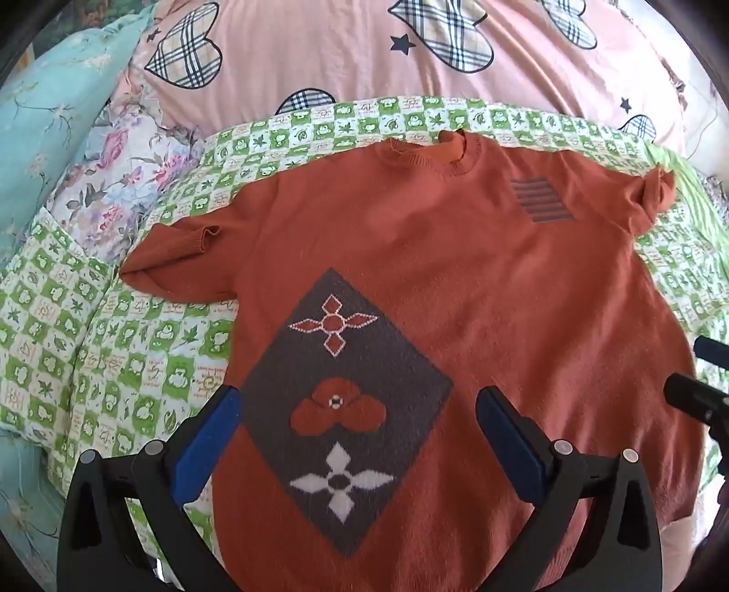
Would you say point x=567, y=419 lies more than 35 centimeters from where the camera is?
no
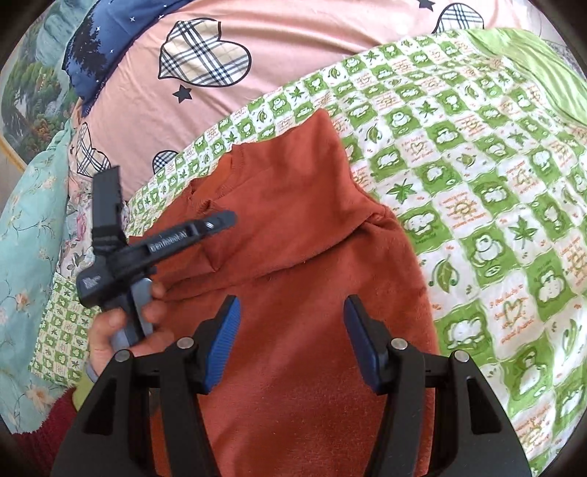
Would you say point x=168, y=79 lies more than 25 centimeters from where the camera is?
yes
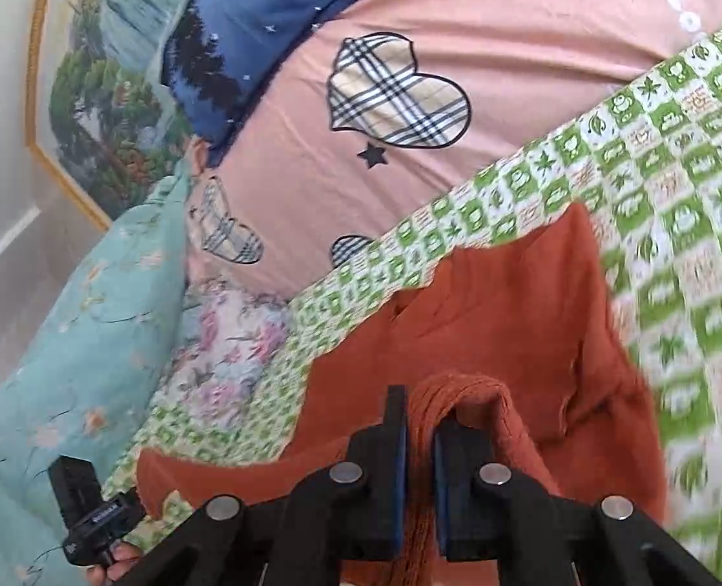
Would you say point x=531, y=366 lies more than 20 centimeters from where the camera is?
yes
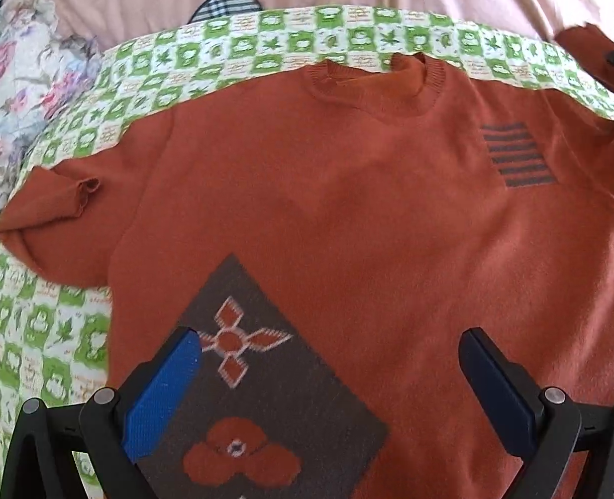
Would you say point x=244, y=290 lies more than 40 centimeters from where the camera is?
no
